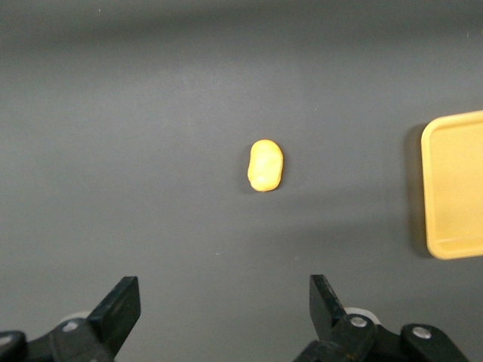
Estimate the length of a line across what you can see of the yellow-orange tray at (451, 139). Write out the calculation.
Real span ≈ 26.8 cm
Edges: (452, 115), (452, 258)
Span in the image = 258 - 115 = 143 px
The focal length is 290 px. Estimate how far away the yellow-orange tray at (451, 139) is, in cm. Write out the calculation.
Depth = focal length · real span / span in the image = 290 · 26.8 / 143 = 54.3 cm
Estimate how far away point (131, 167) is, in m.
0.572
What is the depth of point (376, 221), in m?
0.567
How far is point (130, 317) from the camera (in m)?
0.141
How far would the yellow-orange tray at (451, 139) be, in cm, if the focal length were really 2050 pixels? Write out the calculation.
Depth = focal length · real span / span in the image = 2050 · 26.8 / 143 = 384.2 cm
